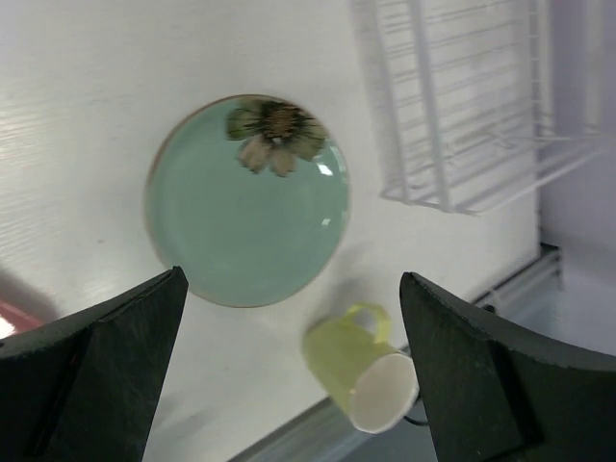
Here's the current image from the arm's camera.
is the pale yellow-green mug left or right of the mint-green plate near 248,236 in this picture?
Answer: Right.
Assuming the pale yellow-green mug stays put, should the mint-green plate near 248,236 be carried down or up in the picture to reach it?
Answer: Down.
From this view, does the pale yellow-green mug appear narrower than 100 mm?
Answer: Yes.
